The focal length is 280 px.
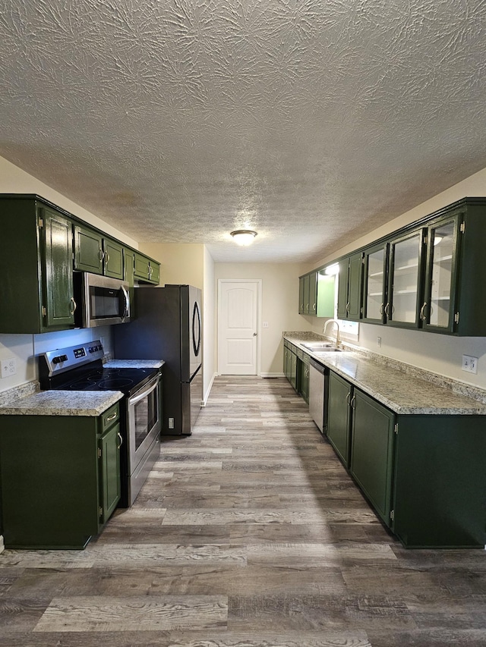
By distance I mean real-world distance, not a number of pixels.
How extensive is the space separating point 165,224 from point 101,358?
64.8 inches

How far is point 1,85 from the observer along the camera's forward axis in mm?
1197

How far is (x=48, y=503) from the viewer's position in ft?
5.82

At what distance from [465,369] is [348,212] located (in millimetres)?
1726

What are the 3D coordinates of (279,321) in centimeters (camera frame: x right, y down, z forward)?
(79, -3, 617)

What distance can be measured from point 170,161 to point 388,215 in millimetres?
2253

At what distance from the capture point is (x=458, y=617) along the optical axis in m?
1.42

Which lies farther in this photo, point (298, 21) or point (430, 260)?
point (430, 260)

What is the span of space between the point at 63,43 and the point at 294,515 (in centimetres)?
284

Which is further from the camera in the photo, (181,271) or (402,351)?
(181,271)

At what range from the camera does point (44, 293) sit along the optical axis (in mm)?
1732

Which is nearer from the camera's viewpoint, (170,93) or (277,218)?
(170,93)

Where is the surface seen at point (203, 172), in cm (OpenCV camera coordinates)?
(-28, -106, 200)

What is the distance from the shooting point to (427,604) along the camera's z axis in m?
1.48

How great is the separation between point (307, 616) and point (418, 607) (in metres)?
0.58

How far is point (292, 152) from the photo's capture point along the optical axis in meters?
1.71

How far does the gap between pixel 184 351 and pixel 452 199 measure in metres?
2.84

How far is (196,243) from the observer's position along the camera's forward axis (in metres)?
4.18

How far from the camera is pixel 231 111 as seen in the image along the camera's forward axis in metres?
1.36

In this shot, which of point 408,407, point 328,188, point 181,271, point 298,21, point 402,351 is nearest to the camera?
point 298,21

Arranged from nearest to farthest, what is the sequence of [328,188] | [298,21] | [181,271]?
1. [298,21]
2. [328,188]
3. [181,271]

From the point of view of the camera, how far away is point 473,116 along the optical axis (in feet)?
4.54

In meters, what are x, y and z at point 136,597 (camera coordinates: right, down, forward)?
(-0.56, 1.45, 1.50)
